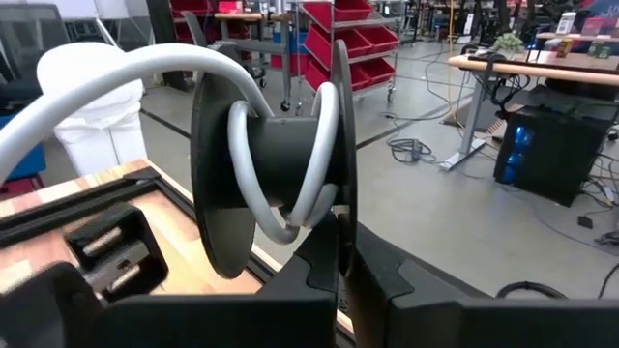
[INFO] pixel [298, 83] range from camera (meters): 3.523
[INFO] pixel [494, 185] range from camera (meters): 2.086
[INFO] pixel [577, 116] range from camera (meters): 1.758
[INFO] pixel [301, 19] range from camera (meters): 3.048
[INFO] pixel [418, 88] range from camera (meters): 4.245
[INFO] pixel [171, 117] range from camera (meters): 3.382
